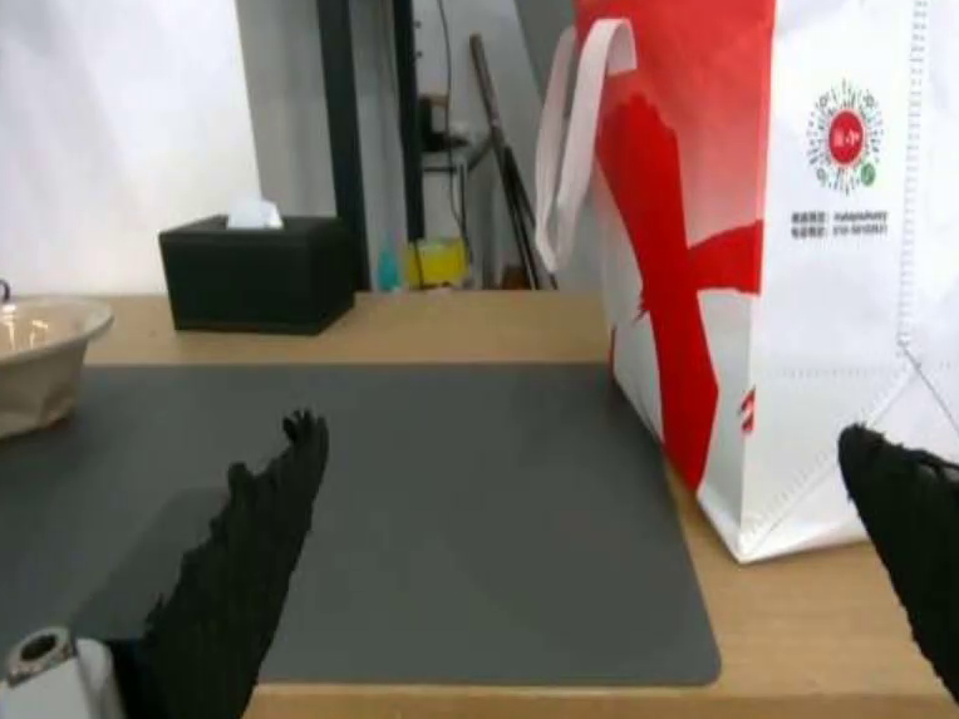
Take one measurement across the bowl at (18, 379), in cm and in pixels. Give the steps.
Real size ~ 11.9 cm
Opposite edges: (7, 304), (27, 430)
Size in pixels = sqrt((27 - 7)**2 + (430 - 304)**2) = 128 px
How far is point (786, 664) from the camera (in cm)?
34.7
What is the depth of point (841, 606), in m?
0.379
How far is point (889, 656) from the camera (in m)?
0.348
